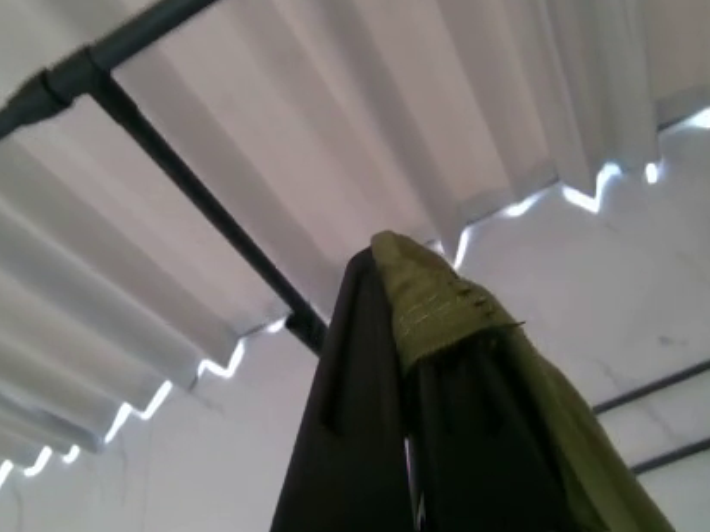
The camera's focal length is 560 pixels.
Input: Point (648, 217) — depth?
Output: 4.7 feet
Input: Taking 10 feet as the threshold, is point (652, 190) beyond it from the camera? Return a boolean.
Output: false
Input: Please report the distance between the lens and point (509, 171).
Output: 5.1 feet
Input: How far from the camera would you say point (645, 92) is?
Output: 4.4 feet
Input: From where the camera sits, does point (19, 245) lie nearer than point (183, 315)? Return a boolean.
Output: true
